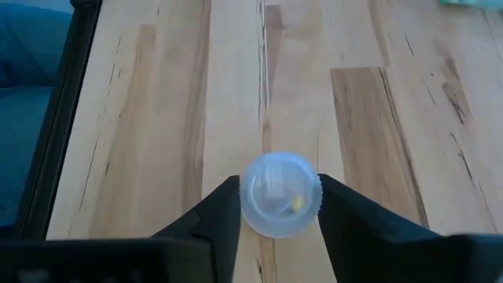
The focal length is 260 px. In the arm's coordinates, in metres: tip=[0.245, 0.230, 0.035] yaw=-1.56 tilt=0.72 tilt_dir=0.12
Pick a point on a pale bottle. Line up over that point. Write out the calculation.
Pale bottle: pixel (280, 195)
Where the gripper would land: (280, 185)
Error right in the image ≈ 0.000 m
Error up in the image ≈ -0.006 m
Image right, in the arm's axes = (cos(yaw), sin(yaw)) = (cos(-1.56), sin(-1.56)) = (0.011, -1.000)
Image up, in the arm's axes = (-sin(yaw), cos(yaw)) = (1.000, 0.011)
Move = error right × image right + error up × image up = 0.000 × (0.011, -1.000) + (-0.006) × (1.000, 0.011) = (-0.006, 0.000) m
Goal = tip + move = (0.245, 0.230) + (-0.006, 0.000) = (0.239, 0.230) m
Distance to move = √((-0.006)² + 0.000²) = 0.006 m
Already lined up (within 0.02 m)? 0.006 < 0.02, so yes
